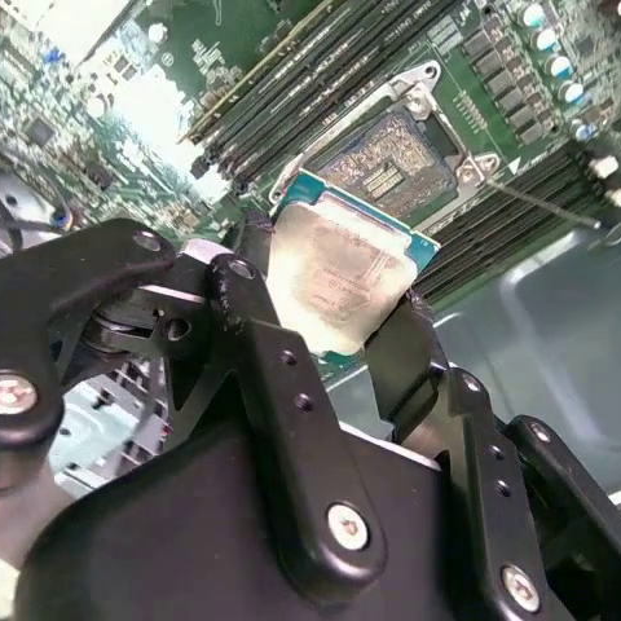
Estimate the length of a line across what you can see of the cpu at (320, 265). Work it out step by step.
Real size ≈ 4.1 cm
Edge pixels: (270, 237), (392, 307)
Size in pixels = √((392 − 270)² + (307 − 237)²) = 141 px
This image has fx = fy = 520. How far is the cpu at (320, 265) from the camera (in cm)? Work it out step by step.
Depth = focal length × real size / size in pixels = 520 × 4.1 / 141 = 15.1 cm
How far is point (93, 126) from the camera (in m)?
0.252
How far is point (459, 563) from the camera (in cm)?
7.1
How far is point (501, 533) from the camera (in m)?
0.074
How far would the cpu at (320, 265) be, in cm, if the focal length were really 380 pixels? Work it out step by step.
Depth = focal length × real size / size in pixels = 380 × 4.1 / 141 = 11.0 cm
